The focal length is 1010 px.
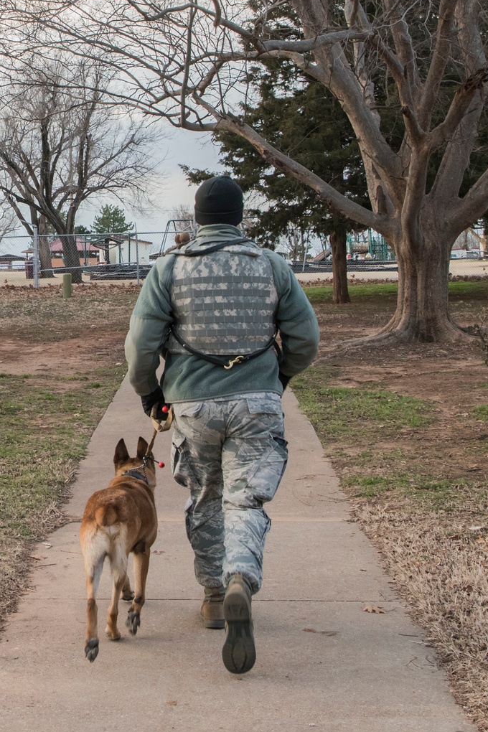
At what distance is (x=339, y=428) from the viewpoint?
9.88 m

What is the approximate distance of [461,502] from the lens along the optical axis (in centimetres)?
682

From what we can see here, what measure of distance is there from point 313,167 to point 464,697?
2151 cm

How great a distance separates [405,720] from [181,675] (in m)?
0.92

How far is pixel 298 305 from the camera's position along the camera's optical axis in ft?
14.1

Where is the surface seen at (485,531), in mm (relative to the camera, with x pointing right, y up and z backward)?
(1447, -989, -6142)

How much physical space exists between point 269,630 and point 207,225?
1.84 meters

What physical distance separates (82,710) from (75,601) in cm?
128

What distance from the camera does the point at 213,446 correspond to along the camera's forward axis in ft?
14.0

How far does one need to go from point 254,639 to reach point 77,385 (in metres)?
8.80

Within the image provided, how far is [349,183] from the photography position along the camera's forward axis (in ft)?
83.3

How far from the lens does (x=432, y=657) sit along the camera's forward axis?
431cm

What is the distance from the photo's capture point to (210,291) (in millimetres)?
4169

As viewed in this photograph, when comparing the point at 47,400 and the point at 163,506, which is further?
the point at 47,400

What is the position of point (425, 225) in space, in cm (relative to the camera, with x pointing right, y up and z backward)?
(292, 226, -1628)

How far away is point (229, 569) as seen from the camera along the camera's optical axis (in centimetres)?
395

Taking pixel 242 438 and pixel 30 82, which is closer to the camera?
pixel 242 438

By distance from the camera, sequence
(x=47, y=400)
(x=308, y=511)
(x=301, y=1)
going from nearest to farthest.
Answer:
(x=308, y=511)
(x=47, y=400)
(x=301, y=1)

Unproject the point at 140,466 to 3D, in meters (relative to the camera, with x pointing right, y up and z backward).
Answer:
(-0.51, -0.49, -4.99)

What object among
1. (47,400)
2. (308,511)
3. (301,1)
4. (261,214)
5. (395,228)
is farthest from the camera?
(261,214)

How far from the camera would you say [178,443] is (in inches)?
171

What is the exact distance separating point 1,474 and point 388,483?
2.91 meters

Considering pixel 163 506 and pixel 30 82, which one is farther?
pixel 30 82
